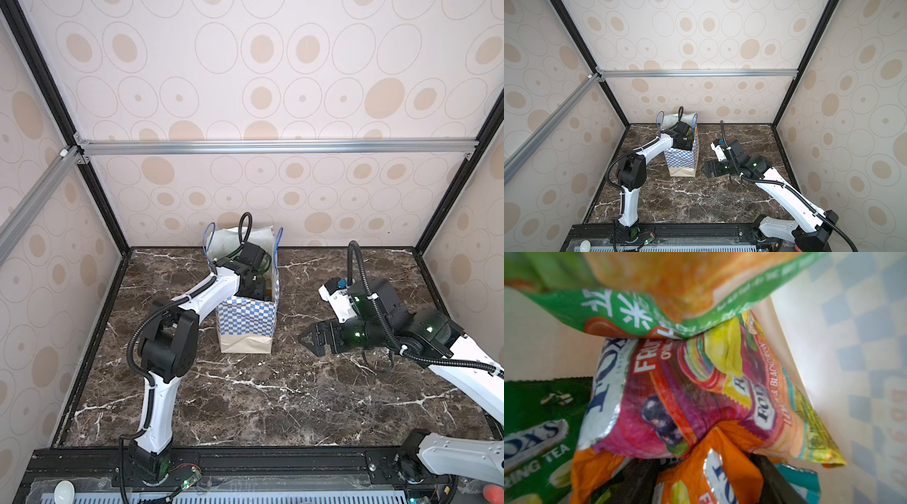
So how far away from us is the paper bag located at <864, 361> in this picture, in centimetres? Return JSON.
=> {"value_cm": 6.0}
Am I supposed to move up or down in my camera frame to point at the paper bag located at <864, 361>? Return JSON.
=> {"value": "up"}
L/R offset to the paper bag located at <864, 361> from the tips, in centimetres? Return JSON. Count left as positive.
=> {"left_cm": -6.8}
